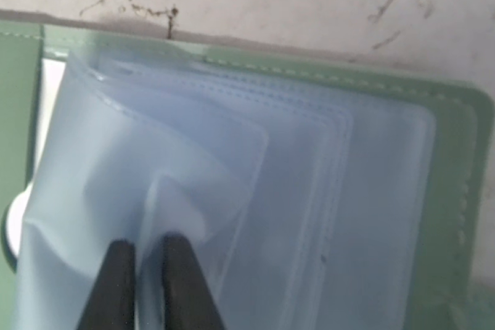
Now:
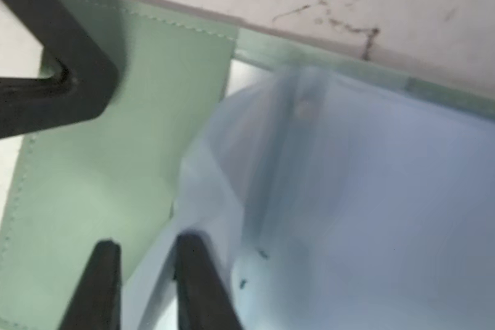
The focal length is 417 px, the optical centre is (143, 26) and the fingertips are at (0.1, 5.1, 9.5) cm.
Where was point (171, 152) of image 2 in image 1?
out of view
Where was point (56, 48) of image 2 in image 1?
out of view
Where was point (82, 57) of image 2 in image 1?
out of view
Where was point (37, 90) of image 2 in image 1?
out of view
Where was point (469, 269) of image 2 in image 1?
[280, 235]
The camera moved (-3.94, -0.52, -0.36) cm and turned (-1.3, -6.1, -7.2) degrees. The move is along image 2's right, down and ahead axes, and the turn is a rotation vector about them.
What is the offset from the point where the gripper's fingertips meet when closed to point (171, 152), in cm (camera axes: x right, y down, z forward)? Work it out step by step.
Same point in image 1: out of view, so can't triangulate
Depth by eye ≈ 12.6 cm
Right of the camera ≈ 0.8 cm
Down from the camera ≈ 3.5 cm
From the fingertips = (right, down, depth) − fingertips = (0.8, 3.5, 12.6) − (0.1, 5.1, 9.5) = (0.7, -1.6, 3.1) cm
Is that point where the fingertips would close? no
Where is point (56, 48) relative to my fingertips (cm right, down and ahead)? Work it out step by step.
Same point in image 1: out of view, so can't triangulate
Depth by eye ≈ 10.6 cm
Right of the camera = (x − centre x) × depth / focal length = (56 − 143) × 10.6 / 417 = -2.2 cm
Down from the camera = (y − centre y) × depth / focal length = (48 − 26) × 10.6 / 417 = 0.6 cm
From the fingertips = (right, down, depth) − fingertips = (-2.2, 0.6, 10.6) − (0.1, 5.1, 9.5) = (-2.3, -4.5, 1.1) cm
Is that point where the fingertips would close? no
